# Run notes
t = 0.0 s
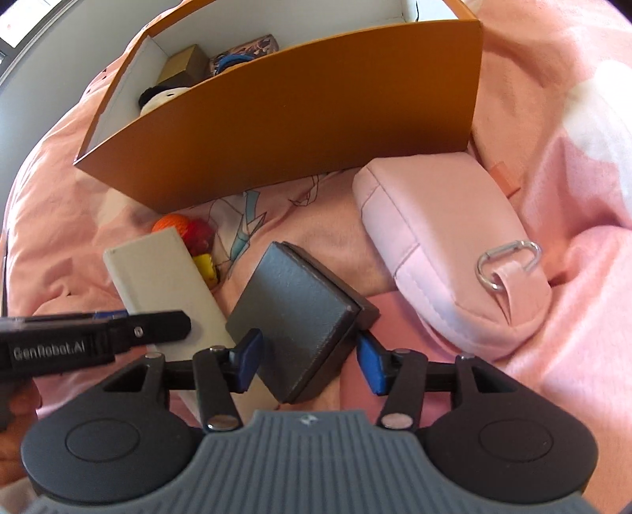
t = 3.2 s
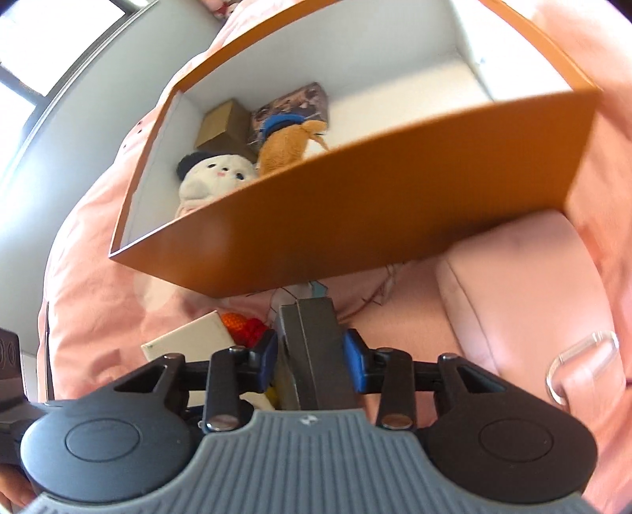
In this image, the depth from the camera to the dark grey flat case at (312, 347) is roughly 13.4 centimetres.
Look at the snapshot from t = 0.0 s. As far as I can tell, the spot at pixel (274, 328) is 14.6 centimetres from the camera.
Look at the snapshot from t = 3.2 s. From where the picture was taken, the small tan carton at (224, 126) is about 26.3 centimetres away.
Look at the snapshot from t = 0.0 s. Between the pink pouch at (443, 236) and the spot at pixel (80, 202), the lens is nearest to the pink pouch at (443, 236).
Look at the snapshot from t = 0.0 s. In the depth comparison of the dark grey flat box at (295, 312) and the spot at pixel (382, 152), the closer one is the dark grey flat box at (295, 312).
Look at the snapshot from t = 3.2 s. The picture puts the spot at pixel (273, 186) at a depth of 11.6 centimetres.
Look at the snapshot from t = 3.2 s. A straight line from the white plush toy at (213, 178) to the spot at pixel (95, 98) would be 141.9 centimetres long.
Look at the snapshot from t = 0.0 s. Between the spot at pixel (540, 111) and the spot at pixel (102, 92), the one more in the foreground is the spot at pixel (540, 111).
